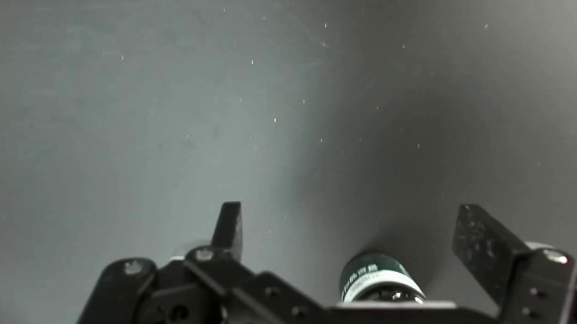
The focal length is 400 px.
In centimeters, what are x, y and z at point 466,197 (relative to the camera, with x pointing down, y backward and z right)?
(3.2, -35.8, 15.8)

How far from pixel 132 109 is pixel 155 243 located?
12.9cm

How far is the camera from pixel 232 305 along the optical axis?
92 millimetres

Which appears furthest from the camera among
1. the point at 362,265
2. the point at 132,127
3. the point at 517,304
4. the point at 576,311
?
the point at 132,127

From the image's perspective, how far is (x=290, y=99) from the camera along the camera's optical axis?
1.182 ft

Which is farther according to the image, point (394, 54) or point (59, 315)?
point (59, 315)

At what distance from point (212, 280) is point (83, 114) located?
328mm

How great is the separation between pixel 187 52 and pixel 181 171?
109 millimetres

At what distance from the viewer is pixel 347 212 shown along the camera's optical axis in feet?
1.197

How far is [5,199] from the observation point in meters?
0.380

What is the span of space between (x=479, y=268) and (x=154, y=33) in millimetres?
330

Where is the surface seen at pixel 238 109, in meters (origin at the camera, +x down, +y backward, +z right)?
(-0.048, -0.363, -0.046)

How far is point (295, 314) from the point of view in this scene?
84 mm

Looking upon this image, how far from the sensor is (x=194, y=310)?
0.113 m

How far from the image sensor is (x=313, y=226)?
36.7 centimetres

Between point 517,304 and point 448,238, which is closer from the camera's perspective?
point 517,304

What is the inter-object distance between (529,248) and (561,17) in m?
0.304

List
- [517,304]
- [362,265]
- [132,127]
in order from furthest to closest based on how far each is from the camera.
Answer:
1. [132,127]
2. [362,265]
3. [517,304]

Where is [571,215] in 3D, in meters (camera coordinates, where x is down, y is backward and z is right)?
(0.047, -0.355, 0.248)

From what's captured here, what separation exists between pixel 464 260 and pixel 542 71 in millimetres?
270

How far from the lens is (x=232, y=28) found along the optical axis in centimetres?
35.9

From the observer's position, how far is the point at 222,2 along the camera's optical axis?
1.175ft
